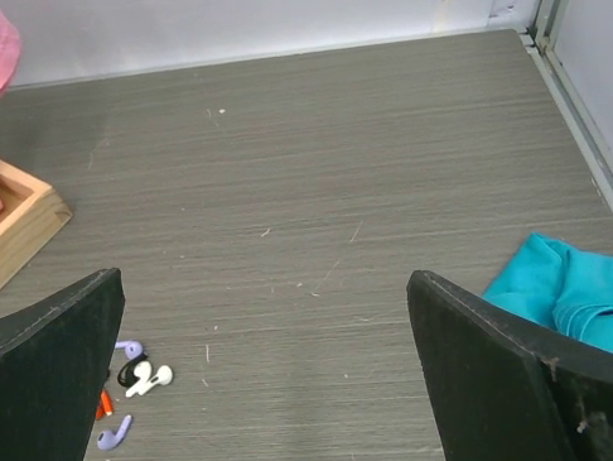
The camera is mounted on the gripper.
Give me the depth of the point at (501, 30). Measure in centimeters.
It's roughly 67.3 cm from the lens.
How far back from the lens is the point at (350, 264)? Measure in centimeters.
That's 47.8 cm.
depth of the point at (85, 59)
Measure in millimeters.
About 718 mm from the camera.
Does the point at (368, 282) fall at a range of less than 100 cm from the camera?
Yes
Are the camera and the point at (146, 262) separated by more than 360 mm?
Yes
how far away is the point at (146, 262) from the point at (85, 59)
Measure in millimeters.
Approximately 400 mm.
